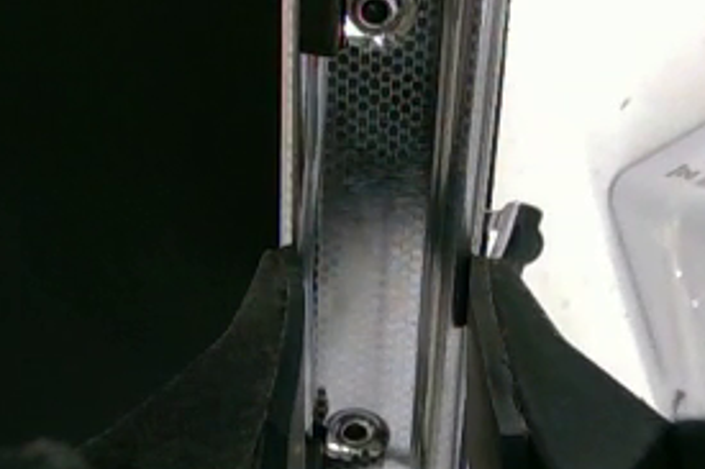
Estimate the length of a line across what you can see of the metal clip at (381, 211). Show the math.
Real size ≈ 2.8 cm
Edges: (283, 210), (482, 213)
Size in pixels = √((482 - 283)² + (213 - 210)²) = 199 px
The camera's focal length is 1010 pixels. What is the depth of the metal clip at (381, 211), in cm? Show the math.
Depth = focal length × real size / size in pixels = 1010 × 2.8 / 199 = 14.2 cm
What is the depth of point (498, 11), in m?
0.13
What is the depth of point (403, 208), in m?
0.14
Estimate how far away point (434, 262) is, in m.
0.15
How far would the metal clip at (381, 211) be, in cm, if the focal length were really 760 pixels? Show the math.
Depth = focal length × real size / size in pixels = 760 × 2.8 / 199 = 10.7 cm
